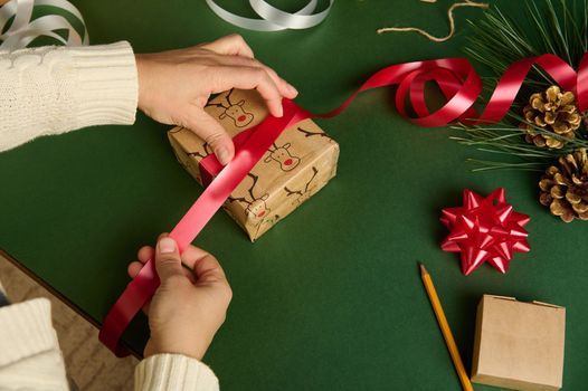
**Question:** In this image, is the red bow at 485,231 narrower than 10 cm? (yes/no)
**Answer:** Yes

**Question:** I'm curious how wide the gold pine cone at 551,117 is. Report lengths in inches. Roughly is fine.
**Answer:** 2

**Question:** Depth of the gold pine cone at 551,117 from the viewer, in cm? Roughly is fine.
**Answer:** 81

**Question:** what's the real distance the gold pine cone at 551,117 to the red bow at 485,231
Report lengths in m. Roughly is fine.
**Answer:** 0.13

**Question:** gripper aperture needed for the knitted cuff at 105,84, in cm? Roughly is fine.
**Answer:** 7

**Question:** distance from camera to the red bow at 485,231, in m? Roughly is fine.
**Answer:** 0.78

